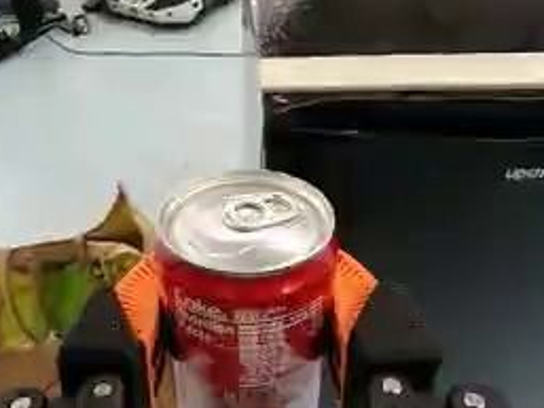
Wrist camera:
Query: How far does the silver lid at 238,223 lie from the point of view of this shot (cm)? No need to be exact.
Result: 16 cm
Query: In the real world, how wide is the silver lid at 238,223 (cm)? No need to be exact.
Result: 6 cm
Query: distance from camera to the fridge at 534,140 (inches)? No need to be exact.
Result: 16 in
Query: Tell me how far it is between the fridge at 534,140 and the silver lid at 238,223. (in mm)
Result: 345 mm
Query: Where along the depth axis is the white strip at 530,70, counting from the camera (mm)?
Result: 423 mm
